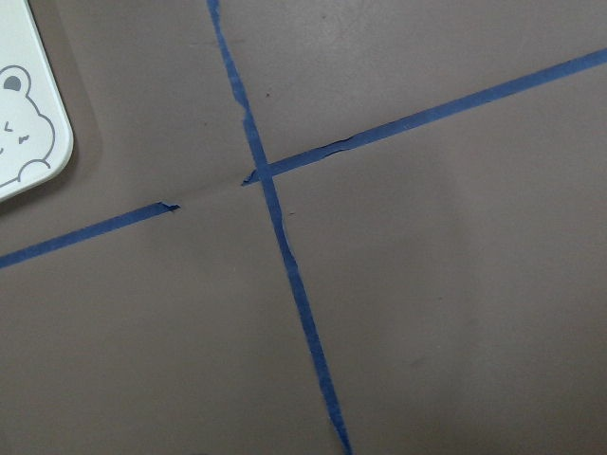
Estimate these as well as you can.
- the surface at 326,334 depth (from camera): 331mm
- the surface at 511,21 range from camera: 324mm
- distance from camera to the surface at 111,298: 353mm
